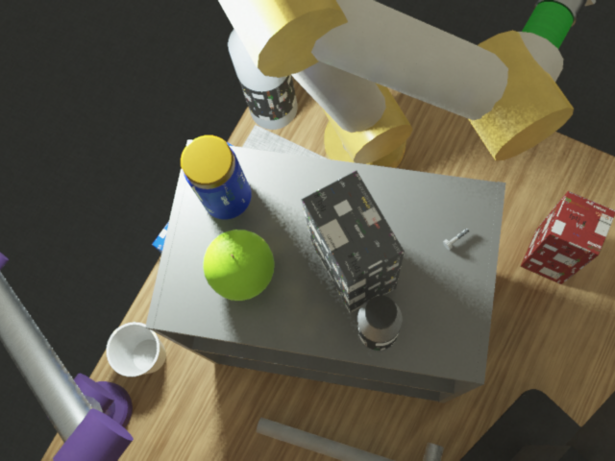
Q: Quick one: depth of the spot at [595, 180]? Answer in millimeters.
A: 1288 mm
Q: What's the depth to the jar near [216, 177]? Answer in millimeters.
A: 764 mm
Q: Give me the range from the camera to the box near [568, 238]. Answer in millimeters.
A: 1054 mm
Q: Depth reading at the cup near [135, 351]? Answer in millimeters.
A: 1259 mm
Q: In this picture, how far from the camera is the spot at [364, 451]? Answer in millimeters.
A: 1174 mm
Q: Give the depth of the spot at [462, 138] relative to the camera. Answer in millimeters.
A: 1326 mm
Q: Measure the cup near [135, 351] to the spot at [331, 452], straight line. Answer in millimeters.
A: 371 mm
